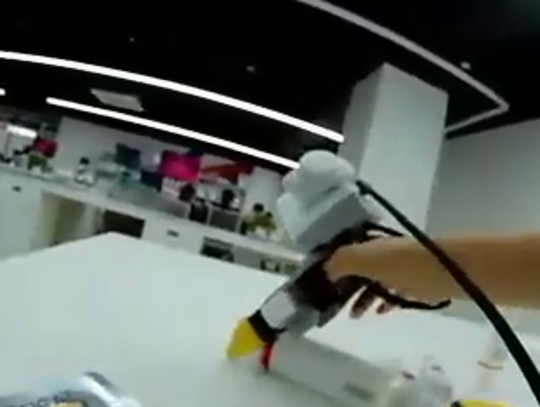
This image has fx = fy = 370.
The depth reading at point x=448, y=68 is 9.1 feet.
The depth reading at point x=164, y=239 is 7.9 feet.
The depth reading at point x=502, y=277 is 0.7 feet.
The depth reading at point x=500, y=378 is 1.5 feet.
